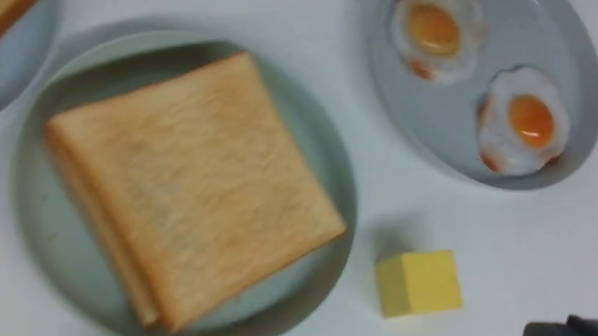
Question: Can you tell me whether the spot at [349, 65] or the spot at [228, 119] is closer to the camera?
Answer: The spot at [228, 119]

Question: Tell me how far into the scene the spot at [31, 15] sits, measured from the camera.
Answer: 0.366 metres

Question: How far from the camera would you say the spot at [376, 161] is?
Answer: 0.425 metres

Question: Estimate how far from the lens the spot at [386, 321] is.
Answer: 0.392 metres

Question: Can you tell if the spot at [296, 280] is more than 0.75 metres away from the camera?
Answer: No

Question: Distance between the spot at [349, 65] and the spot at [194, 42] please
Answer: 0.105 metres

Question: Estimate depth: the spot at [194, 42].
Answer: 0.405 metres

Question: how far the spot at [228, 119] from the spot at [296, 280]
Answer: 0.102 metres

